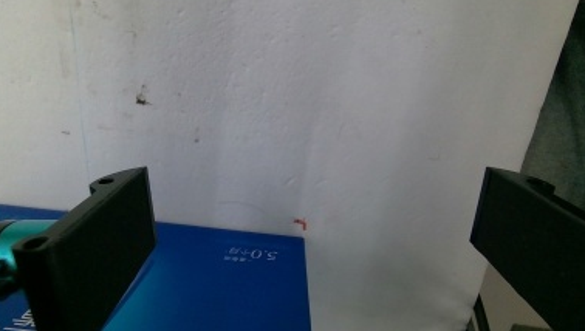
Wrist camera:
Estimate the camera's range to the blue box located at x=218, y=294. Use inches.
7.0in
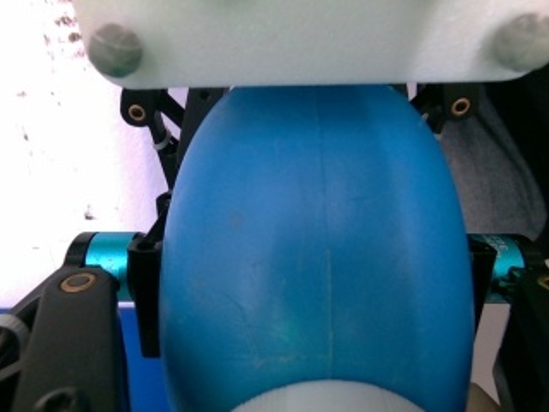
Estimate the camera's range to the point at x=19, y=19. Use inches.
9.8in
